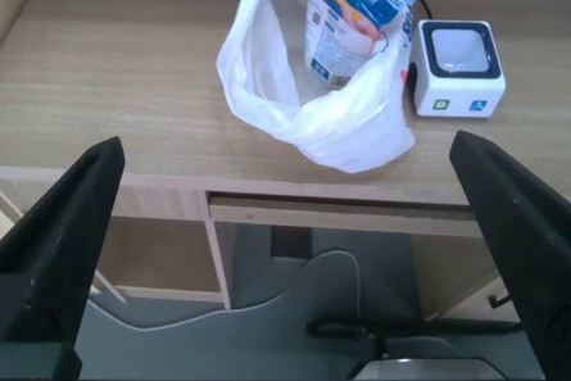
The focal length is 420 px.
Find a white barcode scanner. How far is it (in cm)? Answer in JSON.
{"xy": [461, 80], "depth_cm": 49.6}
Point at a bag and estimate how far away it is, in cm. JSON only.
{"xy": [344, 126], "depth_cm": 42.8}
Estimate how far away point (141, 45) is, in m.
0.606
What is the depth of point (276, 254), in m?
1.186
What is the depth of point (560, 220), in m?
0.094
